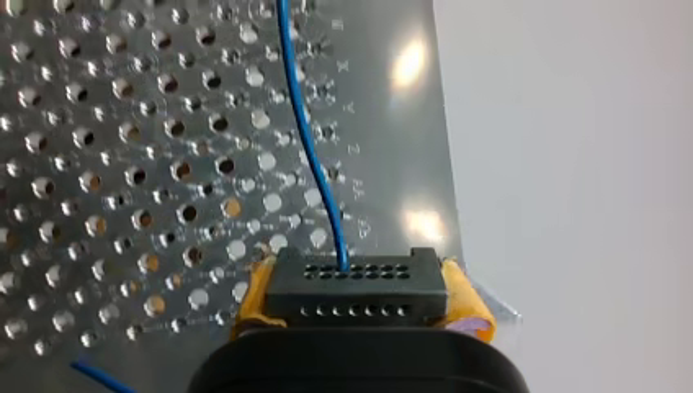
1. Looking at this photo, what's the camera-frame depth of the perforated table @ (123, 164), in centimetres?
22.7
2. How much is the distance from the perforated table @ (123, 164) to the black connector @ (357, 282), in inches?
6.3
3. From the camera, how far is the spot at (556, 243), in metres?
0.274
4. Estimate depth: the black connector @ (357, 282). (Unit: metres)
0.112
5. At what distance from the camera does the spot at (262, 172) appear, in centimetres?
23.7
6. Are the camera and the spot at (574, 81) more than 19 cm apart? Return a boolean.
True
